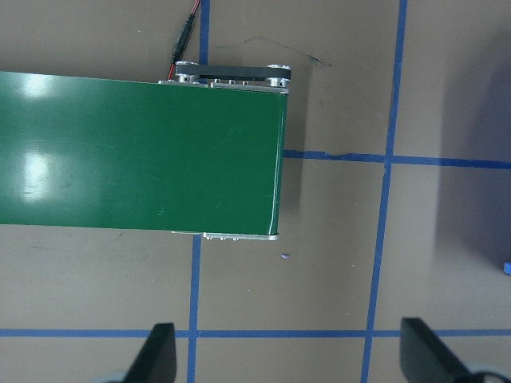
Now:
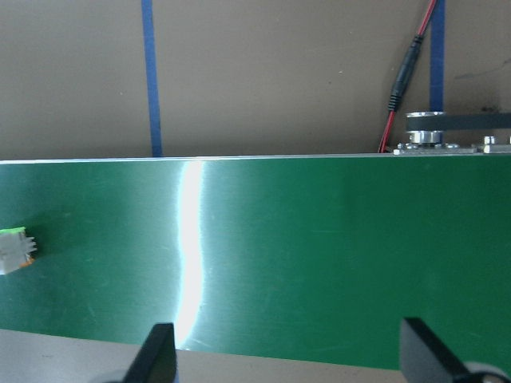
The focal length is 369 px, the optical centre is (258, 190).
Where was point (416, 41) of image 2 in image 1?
[189, 17]
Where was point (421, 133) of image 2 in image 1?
[184, 76]
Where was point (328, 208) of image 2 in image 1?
[112, 116]
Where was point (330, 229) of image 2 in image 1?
[113, 131]
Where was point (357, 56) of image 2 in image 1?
[151, 21]
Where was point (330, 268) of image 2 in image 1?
[113, 159]
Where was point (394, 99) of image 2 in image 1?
[174, 55]
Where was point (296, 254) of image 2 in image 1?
[89, 149]
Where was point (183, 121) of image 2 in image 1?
[9, 51]
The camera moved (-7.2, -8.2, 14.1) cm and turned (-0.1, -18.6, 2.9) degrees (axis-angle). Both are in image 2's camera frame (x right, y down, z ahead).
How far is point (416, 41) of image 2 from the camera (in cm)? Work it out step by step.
Same point in image 1: (189, 17)
Lens distortion: small
With the camera's turn undone = (189, 17) rotated by (0.1, 18.6, -2.9) degrees = (301, 19)
Shift in x = 301 − 416 = -115 px
Pixels from centre = 301 − 258 = 43 px
Depth = (focal length × move right − pixels from centre × move ahead) ÷ shift = (369 × (-7.2) − 43 × 14.1) ÷ (-115) = (-2656.8 − 606.3) ÷ (-115) = -3263.1 ÷ (-115) = 28.4 cm
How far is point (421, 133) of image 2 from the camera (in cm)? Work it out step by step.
Same point in image 1: (184, 76)
Lens distortion: small
With the camera's turn undone = (184, 76) rotated by (0.1, 18.6, -2.9) degrees = (299, 78)
Shift in x = 299 − 421 = -122 px
Pixels from centre = 299 − 258 = 41 px
Depth = (focal length × move right − pixels from centre × move ahead) ÷ shift = (369 × (-7.2) − 41 × 14.1) ÷ (-122) = (-2656.8 − 578.1) ÷ (-122) = -3234.9 ÷ (-122) = 26.5 cm
